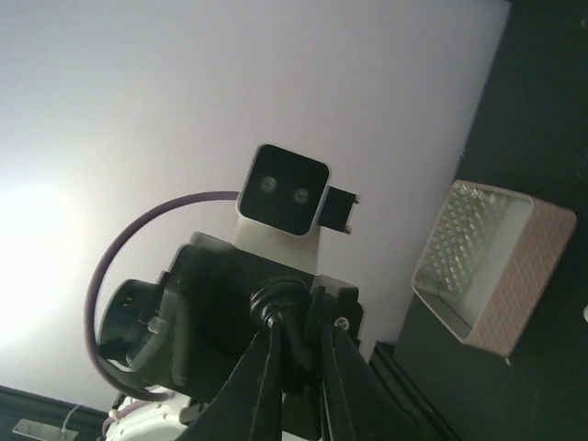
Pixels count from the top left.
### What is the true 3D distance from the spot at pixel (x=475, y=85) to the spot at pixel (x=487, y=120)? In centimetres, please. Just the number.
15.6

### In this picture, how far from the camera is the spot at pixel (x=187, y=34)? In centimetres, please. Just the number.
65.9

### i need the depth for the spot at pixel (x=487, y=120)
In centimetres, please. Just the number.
57.7

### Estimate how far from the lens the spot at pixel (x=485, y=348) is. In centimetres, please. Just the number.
38.2

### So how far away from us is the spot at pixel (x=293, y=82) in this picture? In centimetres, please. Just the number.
67.3

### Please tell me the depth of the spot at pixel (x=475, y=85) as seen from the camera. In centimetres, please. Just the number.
69.0

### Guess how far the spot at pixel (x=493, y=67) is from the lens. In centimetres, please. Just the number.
61.1

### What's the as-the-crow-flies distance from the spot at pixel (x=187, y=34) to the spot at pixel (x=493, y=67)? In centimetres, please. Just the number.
54.7

